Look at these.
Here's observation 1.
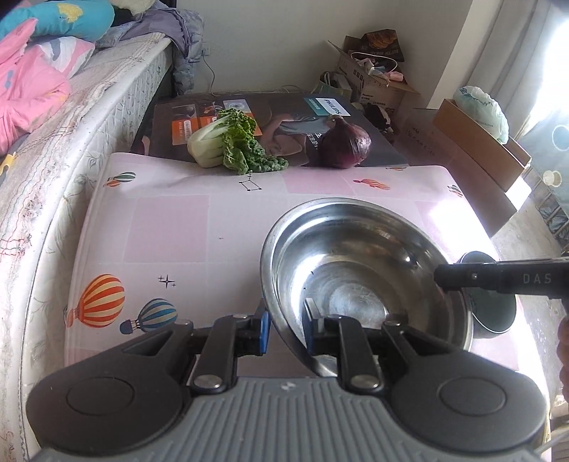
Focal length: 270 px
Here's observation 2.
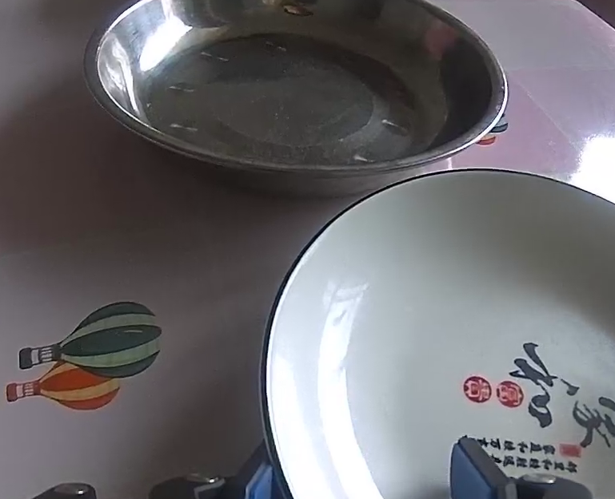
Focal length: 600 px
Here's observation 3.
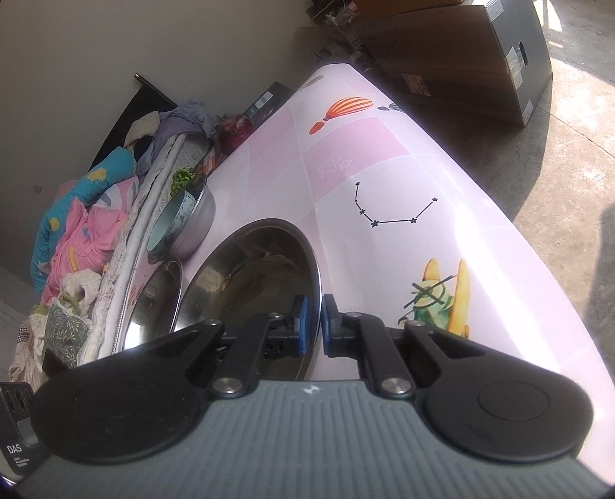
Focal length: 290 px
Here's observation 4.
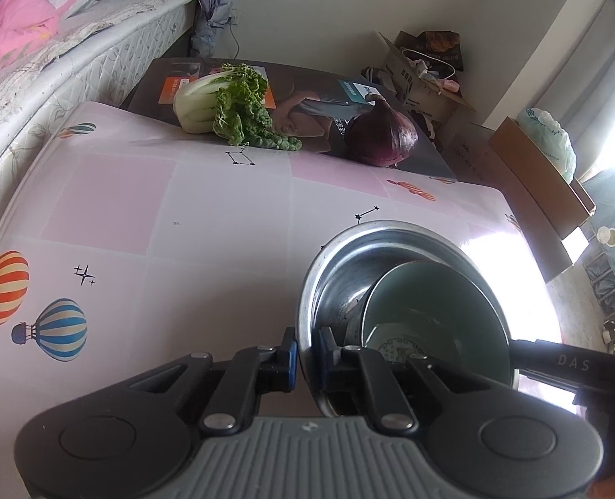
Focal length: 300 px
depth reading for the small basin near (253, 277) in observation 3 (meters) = 0.215
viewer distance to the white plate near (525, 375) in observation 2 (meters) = 0.184
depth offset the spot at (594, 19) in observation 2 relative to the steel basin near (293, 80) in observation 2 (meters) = 0.138
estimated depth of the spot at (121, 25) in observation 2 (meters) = 0.273
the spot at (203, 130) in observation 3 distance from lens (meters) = 1.467
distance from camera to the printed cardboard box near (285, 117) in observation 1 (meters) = 0.560
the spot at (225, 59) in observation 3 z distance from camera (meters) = 1.487
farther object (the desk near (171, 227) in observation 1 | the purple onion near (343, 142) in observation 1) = purple onion
